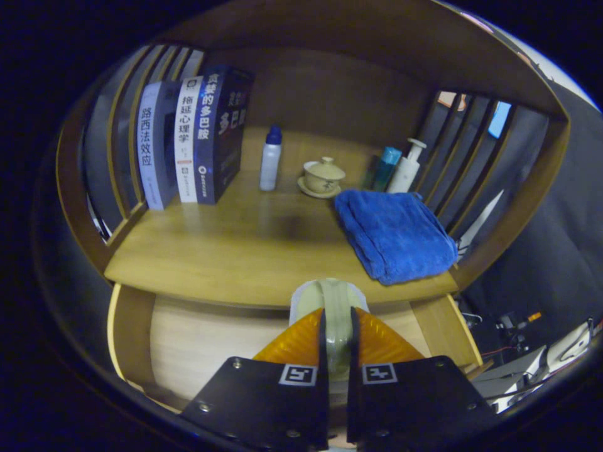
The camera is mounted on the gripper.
### Between the wooden countertop @ (235, 245) and the blue cap @ (274, 135), how far is it? Answer in a sentence.
It's about 21.8 centimetres.

### From where this photo was taken, how far away is the wooden countertop @ (235, 245)? Tell me briefly.
Somewhere near 26.9 centimetres.

### The blue cap @ (274, 135) further away than the folded blue towel @ (396, 235)?
yes

### Estimate depth: the open drawer @ (204, 339). Tell me briefly.
Around 24.9 centimetres.

